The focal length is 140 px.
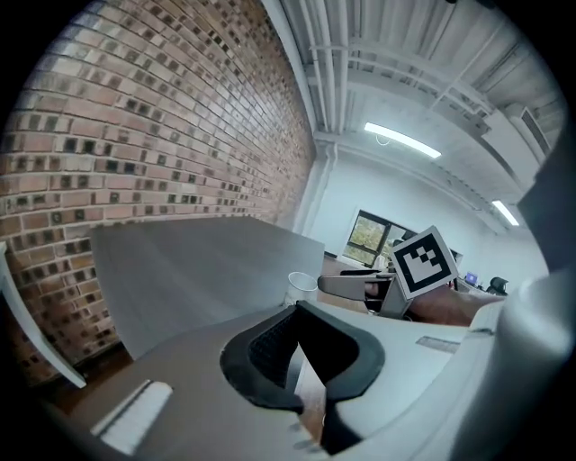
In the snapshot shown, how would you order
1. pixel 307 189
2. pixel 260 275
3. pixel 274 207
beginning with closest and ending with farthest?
pixel 260 275
pixel 274 207
pixel 307 189

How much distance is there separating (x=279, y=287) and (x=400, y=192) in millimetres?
3492

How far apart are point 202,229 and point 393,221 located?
11.525 ft

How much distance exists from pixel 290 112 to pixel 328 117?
3.075ft

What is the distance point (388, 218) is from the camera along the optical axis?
2.717 meters

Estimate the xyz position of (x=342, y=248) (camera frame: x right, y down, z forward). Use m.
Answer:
(1.194, 0.404, 3.030)

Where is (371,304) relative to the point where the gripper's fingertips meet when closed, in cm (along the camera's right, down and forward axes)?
(10.4, 4.9, 5.0)

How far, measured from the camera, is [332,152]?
244.4 cm

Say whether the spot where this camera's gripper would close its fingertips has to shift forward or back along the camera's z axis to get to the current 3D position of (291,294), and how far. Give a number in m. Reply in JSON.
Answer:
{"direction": "forward", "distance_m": 0.181}

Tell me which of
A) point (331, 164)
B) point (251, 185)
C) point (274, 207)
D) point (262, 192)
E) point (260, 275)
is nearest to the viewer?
point (260, 275)

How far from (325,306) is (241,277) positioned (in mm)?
341

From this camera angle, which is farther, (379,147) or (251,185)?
(379,147)

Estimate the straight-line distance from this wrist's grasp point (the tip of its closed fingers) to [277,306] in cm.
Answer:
24.9

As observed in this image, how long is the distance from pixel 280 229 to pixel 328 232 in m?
2.107

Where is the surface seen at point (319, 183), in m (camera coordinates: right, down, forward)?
(0.630, -1.058, 2.833)

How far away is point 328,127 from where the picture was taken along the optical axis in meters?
2.014

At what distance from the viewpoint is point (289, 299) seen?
298 mm

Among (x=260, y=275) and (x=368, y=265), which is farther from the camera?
(x=368, y=265)

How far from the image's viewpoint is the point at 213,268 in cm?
37.1

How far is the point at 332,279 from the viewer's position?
7.86 inches

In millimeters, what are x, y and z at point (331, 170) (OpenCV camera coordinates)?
(879, -1325, 2734)

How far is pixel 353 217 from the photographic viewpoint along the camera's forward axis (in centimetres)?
287.9

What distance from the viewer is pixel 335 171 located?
2.804 meters

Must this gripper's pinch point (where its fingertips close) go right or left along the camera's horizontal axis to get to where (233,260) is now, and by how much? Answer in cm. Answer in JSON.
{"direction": "left", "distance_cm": 21.2}

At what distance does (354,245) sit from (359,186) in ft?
4.520

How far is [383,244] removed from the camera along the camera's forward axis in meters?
2.943

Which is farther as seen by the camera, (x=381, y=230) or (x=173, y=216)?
(x=381, y=230)
